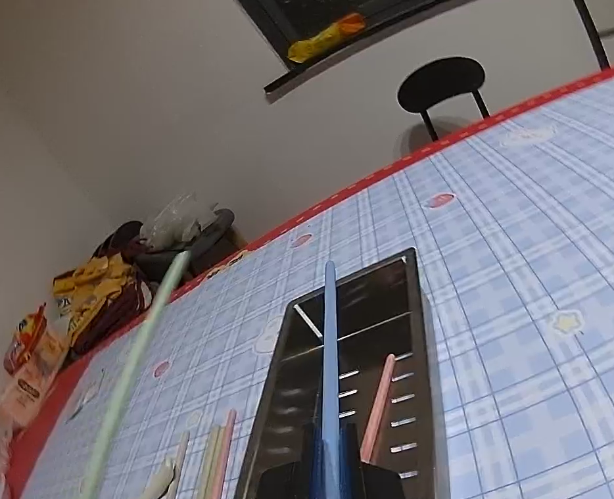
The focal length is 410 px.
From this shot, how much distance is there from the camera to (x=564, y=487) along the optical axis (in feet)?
0.370

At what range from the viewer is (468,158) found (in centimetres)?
41.9

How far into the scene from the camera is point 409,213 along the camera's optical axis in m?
0.387

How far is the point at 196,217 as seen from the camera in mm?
1146

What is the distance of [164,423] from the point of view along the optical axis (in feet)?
1.093

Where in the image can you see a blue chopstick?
[329,354]

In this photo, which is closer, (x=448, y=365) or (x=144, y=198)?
(x=448, y=365)

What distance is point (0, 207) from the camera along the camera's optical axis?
3.238ft

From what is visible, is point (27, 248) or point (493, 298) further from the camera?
point (27, 248)

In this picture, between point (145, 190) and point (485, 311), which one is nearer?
point (485, 311)

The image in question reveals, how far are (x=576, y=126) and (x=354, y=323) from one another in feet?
1.051

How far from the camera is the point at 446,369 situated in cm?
20.4

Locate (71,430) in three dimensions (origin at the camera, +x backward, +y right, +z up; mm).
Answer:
(-475, -351, -243)

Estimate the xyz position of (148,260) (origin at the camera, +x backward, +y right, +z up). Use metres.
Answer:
(-1.083, -0.444, -0.016)

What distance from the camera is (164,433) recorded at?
32.1 cm

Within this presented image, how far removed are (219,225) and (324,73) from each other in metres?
0.553

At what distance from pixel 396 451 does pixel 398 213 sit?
266 millimetres

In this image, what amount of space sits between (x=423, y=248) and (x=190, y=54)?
1.140m

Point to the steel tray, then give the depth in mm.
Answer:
[426, 354], 168 mm
